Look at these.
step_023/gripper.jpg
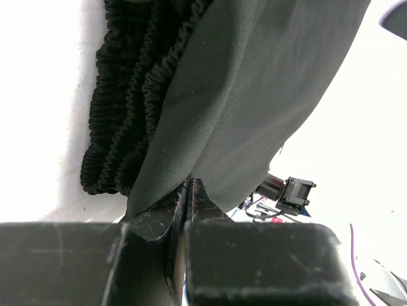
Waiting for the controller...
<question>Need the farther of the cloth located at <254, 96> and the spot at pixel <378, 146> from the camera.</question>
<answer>the spot at pixel <378, 146></answer>
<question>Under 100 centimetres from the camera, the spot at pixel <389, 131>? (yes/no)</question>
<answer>yes</answer>
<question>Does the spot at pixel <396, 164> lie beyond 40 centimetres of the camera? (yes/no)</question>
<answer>yes</answer>
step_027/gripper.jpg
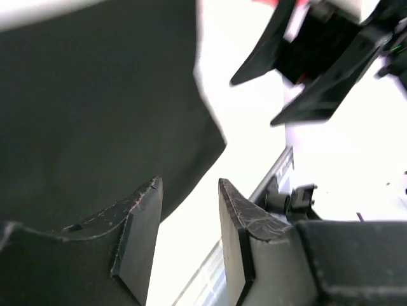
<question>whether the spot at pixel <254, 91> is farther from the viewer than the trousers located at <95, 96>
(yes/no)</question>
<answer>yes</answer>
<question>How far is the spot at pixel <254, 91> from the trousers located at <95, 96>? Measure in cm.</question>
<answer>43.4 centimetres</answer>
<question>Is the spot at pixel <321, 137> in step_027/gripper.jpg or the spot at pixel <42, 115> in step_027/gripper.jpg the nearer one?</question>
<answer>the spot at pixel <42, 115> in step_027/gripper.jpg</answer>
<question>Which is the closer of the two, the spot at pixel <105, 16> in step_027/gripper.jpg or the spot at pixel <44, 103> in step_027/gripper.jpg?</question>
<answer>the spot at pixel <44, 103> in step_027/gripper.jpg</answer>
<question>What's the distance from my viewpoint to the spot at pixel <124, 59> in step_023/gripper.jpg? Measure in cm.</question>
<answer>10.5 centimetres</answer>
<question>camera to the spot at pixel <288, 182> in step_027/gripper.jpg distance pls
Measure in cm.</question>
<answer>88.1 centimetres</answer>
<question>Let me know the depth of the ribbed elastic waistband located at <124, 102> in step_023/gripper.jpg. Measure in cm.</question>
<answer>11.3 centimetres</answer>
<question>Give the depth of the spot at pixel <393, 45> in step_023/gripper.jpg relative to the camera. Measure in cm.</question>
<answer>63.8 centimetres</answer>
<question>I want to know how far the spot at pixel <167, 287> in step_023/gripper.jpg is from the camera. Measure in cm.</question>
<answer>6.8 centimetres</answer>
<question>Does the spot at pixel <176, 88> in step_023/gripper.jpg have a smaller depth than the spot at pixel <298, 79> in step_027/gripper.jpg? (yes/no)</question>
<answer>yes</answer>
